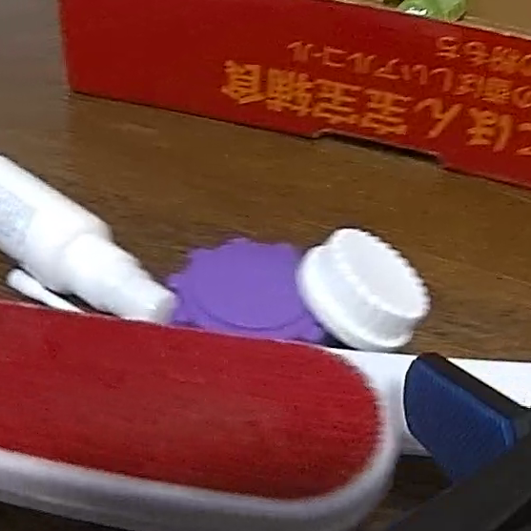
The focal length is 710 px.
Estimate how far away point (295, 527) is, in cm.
14.2
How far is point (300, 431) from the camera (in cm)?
15.5
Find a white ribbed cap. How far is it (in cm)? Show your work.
Location: (362, 292)
Edges: (318, 246), (410, 338)
Size in the image = sqrt((410 - 318)**2 + (338 - 246)**2) = 130 px
Actual size ~ 4.0 cm
Depth = focal length * actual size / size in the image = 710 * 4.0 / 130 = 21.8 cm
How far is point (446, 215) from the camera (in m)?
0.27
